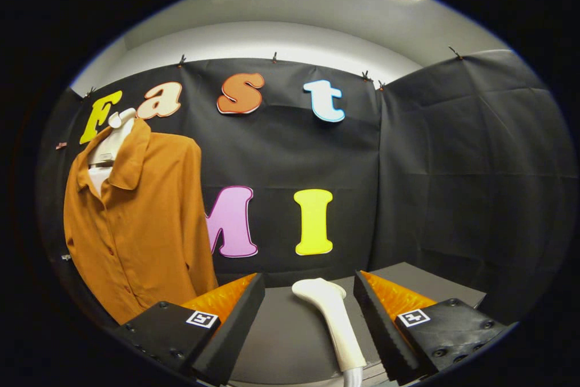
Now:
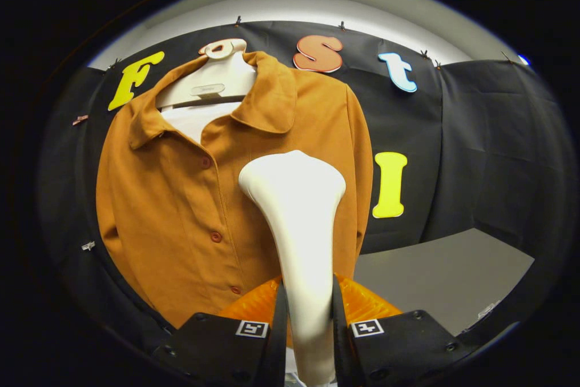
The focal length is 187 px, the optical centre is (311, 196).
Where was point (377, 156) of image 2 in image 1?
[296, 195]
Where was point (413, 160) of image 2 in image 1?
[341, 195]
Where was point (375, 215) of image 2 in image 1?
[299, 252]
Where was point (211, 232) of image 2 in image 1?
[109, 248]
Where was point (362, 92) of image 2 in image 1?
[280, 129]
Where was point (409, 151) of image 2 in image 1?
[336, 186]
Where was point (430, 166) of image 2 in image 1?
[363, 198]
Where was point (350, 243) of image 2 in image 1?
[180, 271]
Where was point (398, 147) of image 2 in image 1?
[323, 183]
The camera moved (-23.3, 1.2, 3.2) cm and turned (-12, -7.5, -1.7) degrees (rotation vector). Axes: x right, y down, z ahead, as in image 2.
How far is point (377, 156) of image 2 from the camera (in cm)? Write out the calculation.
In image 1: (296, 195)
Lens distortion: too large to triangulate
Depth by eye ≈ 71.8 cm
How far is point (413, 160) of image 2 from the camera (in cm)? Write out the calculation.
In image 1: (341, 195)
Lens distortion: too large to triangulate
Depth by eye ≈ 76.8 cm
